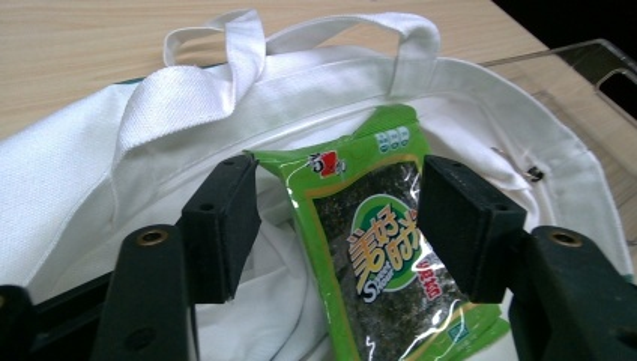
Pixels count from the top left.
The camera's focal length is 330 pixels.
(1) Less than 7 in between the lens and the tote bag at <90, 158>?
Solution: Yes.
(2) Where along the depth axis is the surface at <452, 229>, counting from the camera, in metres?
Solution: 0.090
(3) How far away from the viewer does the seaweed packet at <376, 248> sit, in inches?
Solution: 6.6
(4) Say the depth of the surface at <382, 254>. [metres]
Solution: 0.169
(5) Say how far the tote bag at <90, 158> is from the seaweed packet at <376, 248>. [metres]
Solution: 0.136
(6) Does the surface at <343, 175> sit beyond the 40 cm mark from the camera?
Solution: No.
